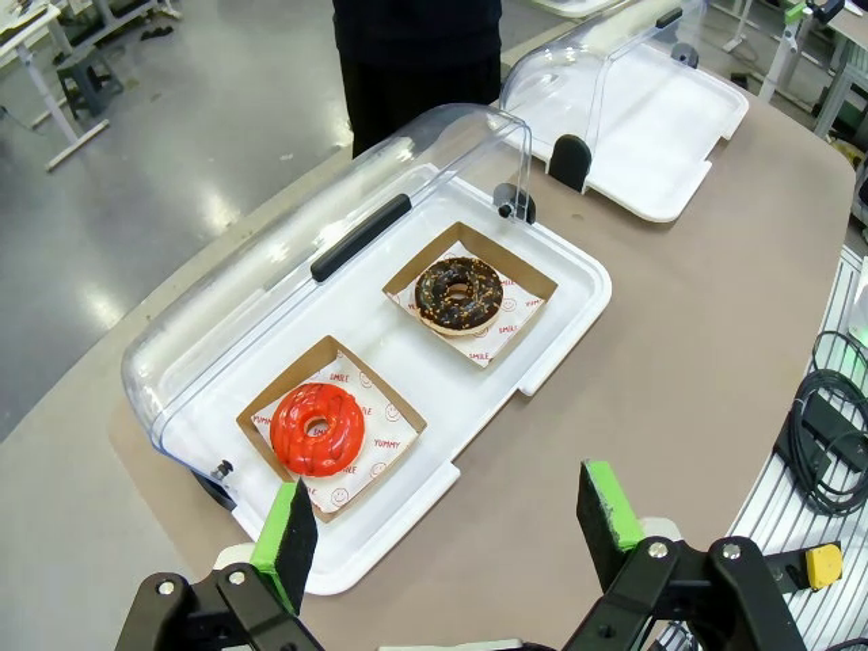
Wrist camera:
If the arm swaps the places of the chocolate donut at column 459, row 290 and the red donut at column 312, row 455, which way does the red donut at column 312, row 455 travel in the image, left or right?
right

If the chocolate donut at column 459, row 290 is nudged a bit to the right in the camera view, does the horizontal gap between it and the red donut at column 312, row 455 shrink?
no

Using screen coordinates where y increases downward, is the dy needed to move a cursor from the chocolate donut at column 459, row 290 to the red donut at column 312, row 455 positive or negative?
positive

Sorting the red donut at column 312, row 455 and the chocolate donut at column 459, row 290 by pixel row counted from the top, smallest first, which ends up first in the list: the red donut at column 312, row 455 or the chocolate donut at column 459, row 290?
the chocolate donut

